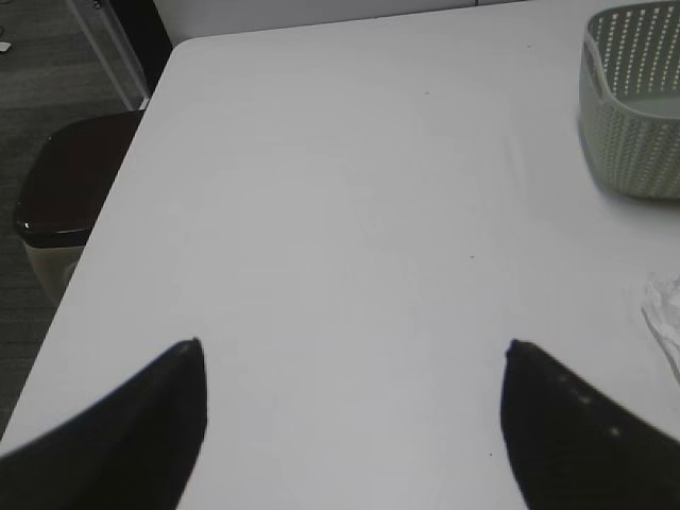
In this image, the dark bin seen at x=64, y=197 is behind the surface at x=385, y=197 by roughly 0.27 meters.
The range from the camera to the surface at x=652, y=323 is 0.35 meters.
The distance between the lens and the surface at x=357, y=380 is 0.35 meters.
